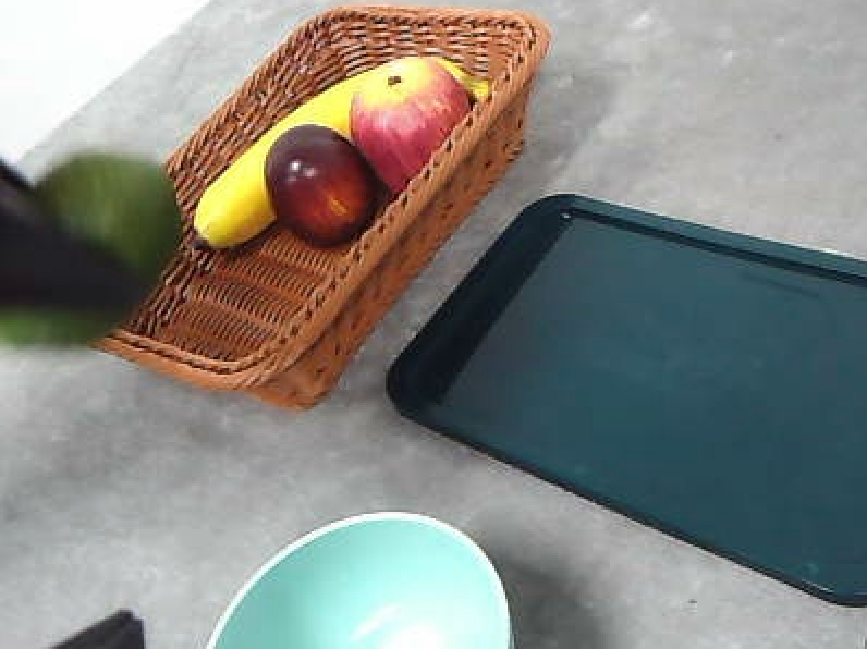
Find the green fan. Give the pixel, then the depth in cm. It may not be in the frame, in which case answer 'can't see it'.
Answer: can't see it
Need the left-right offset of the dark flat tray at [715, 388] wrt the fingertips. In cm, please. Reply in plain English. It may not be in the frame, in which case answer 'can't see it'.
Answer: 9.4 centimetres right to line up with the dark flat tray at [715, 388].
